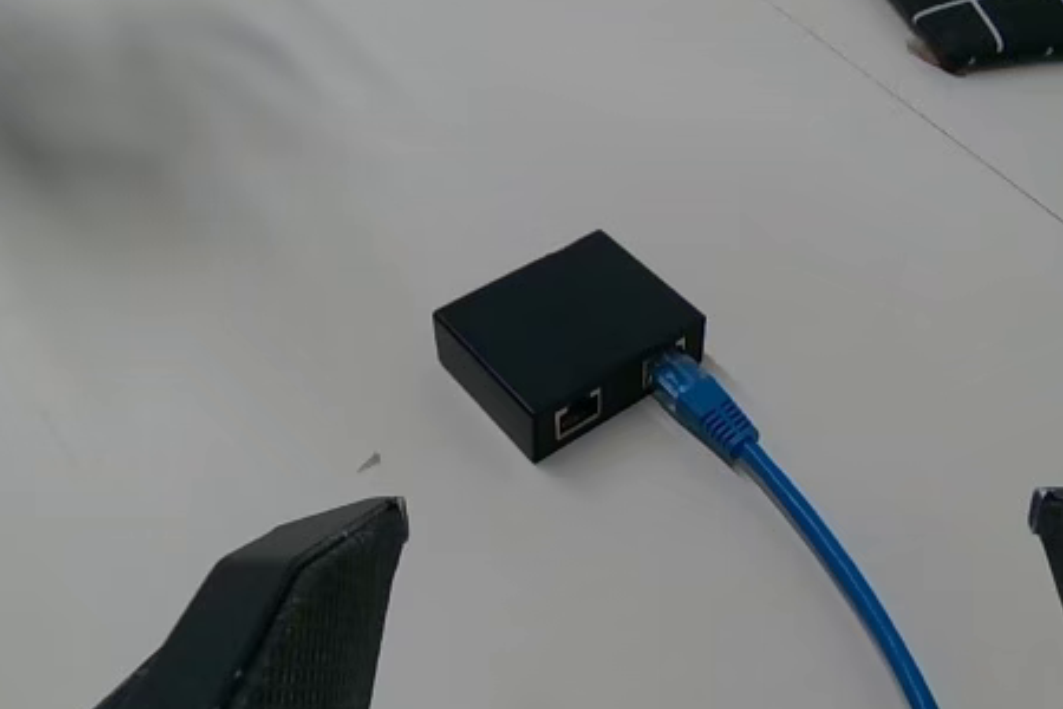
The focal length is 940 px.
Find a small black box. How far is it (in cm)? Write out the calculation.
Position in the image: (553, 346)
Edges: (473, 395), (660, 280)
Span in the image = sqrt((660 - 473)^2 + (395 - 280)^2) = 220 px
Actual span: about 5.6 cm
Depth = focal length * actual span / span in the image = 940 * 5.6 / 220 = 23.9 cm
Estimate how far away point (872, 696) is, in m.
0.189
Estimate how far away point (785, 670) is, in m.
0.192
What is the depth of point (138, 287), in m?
0.255
